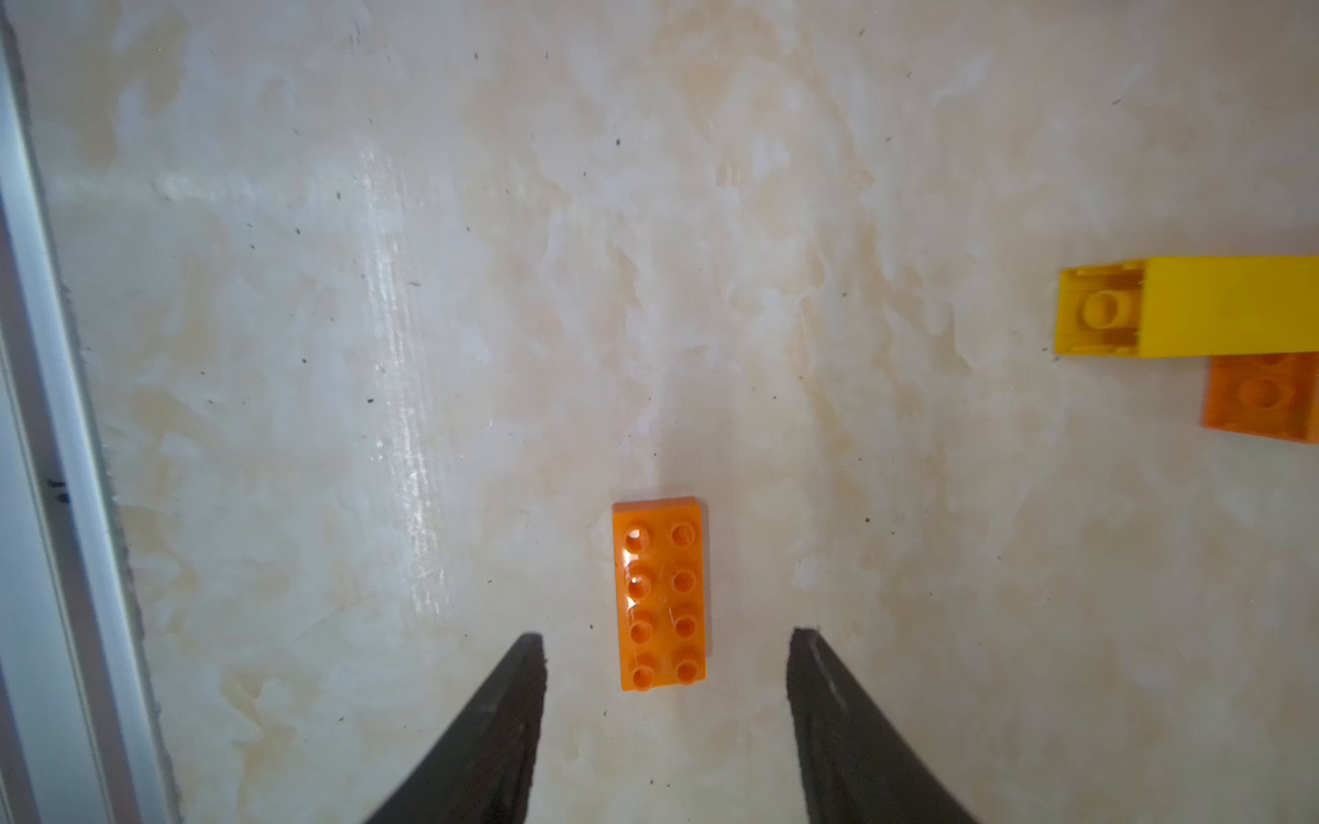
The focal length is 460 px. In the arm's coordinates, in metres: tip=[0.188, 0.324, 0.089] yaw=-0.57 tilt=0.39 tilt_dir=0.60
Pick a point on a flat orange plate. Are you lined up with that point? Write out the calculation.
Flat orange plate: at (659, 592)
Spot straight below the gripper: (635, 533)
Error right in the picture ≈ 0.009 m
Error up in the picture ≈ -0.022 m
Picture right, in the arm's axes = (cos(yaw), sin(yaw)) = (cos(-0.57), sin(-0.57)) = (0.842, -0.540)
Picture up, in the arm's axes = (-sin(yaw), cos(yaw)) = (0.540, 0.842)
Move = error right * picture right + error up * picture up = 0.009 * (0.842, -0.540) + (-0.022) * (0.540, 0.842) = (-0.004, -0.023) m
New position = tip + move = (0.188, 0.324) + (-0.004, -0.023) = (0.184, 0.301) m
Length of the move = sqrt((-0.004)^2 + (-0.023)^2) = 0.023 m
Lined up (within 0.02 m)? 0.023 >= 0.02, so no
